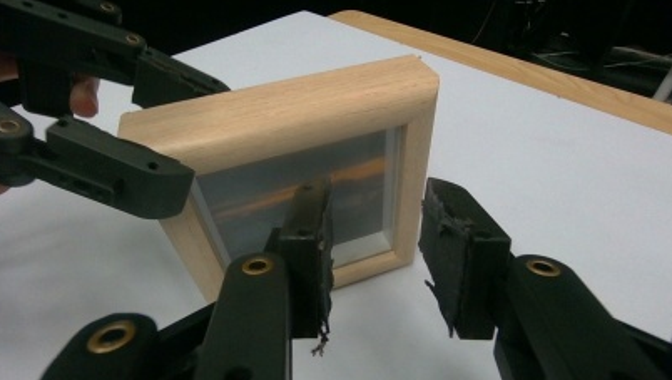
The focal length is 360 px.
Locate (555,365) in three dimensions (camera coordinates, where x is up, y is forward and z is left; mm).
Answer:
(-23, 46, -28)

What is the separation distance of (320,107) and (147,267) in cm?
17.2

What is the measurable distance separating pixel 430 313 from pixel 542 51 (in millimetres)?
1982

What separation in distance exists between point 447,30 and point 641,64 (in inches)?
35.35

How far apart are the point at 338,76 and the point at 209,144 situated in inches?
2.30

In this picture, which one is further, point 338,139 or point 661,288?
point 661,288

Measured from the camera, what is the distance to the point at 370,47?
46.0 centimetres

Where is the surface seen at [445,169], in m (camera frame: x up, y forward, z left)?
(0.016, 0.283, -0.086)

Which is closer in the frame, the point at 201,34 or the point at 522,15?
the point at 201,34

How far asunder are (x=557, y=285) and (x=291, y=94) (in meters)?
0.109

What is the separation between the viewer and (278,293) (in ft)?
0.208

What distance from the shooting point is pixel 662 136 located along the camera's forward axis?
298 mm

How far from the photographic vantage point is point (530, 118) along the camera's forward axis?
32.8cm

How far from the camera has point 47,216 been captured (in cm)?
27.2

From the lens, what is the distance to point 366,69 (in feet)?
0.494

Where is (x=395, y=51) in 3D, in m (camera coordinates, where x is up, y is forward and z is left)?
(0.171, 0.447, -0.073)

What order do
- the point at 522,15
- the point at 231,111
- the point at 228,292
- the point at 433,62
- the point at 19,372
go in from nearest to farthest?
the point at 228,292, the point at 231,111, the point at 19,372, the point at 433,62, the point at 522,15

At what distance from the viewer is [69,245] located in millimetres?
250

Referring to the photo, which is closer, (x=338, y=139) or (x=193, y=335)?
(x=193, y=335)

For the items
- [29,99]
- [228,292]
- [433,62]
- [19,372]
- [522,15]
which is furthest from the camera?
[522,15]

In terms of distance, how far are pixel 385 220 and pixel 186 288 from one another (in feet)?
0.417

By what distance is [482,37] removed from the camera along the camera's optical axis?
138.0 centimetres

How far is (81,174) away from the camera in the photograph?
0.108 m
